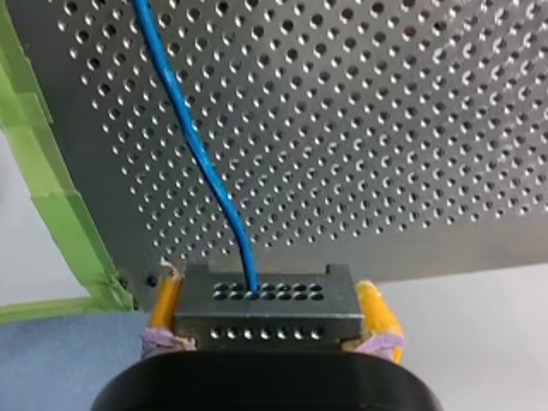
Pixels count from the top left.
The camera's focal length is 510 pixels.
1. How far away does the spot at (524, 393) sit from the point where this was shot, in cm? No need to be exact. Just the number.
79
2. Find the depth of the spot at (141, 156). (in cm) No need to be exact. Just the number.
42
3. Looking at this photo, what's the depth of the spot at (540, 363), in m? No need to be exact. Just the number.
0.76
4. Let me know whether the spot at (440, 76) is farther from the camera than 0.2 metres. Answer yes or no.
Yes
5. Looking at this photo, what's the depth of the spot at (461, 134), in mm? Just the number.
402
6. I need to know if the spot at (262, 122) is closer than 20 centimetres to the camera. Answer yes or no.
No
